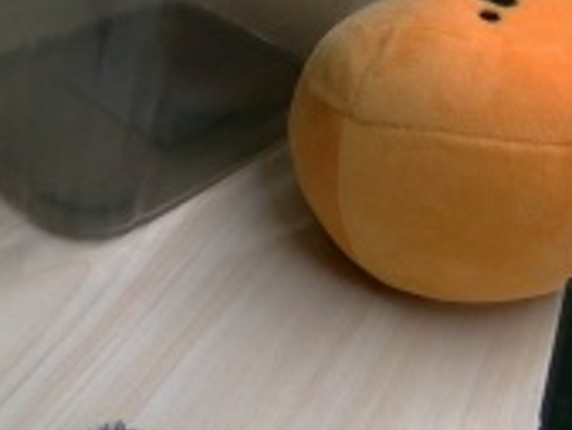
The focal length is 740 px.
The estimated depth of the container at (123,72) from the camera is 0.208 m.
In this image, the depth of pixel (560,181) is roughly 0.220 m.
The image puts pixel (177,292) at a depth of 0.245 m.
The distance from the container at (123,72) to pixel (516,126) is 0.109 m.
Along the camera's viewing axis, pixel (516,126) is 0.214 m out.
